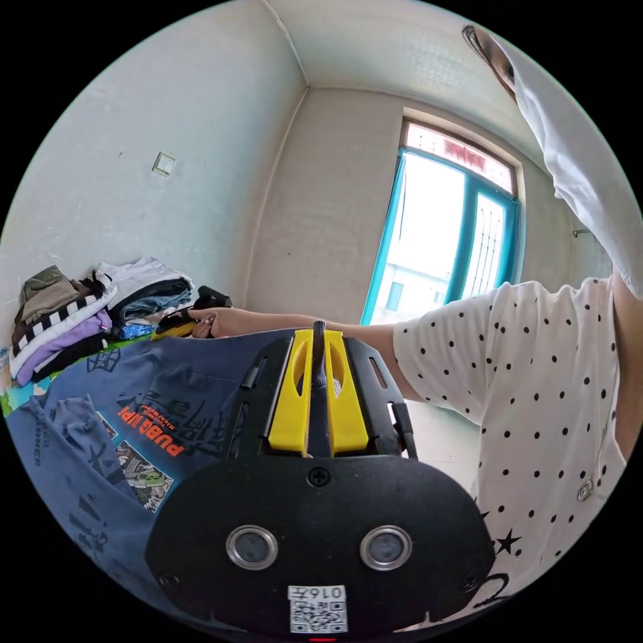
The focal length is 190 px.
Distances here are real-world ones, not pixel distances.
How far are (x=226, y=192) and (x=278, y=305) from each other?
98.0 centimetres

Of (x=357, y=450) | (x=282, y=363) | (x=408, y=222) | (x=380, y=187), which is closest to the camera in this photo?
(x=357, y=450)

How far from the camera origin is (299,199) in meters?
1.30

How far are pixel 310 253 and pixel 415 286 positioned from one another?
1.10 m

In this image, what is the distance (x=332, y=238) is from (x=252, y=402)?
1.50m

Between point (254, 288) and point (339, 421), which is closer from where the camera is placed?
point (339, 421)

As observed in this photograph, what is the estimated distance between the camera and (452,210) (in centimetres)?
135.4

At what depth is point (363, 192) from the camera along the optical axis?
123.8 cm

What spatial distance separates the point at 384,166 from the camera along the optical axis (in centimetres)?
114.1

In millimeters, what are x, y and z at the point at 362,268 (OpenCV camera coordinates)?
(315, -463, 1435)

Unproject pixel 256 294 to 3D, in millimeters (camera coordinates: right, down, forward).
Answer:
(-590, -291, 1590)

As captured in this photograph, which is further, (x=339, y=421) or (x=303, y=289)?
(x=303, y=289)

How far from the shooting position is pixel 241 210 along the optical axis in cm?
114.5

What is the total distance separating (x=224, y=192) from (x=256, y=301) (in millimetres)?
936

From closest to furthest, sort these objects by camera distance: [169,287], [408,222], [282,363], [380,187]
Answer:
[282,363] → [169,287] → [380,187] → [408,222]

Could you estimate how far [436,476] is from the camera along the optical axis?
0.04m

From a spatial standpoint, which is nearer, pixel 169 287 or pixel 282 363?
pixel 282 363

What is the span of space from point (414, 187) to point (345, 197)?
0.71 meters

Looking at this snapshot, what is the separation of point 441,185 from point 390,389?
2.14 m

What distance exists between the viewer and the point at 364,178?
1.20 meters

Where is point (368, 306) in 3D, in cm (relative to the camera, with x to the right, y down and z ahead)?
(38.4, -17.9, 157.2)

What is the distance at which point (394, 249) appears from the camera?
1.60m

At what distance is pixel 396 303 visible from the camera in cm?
183.5
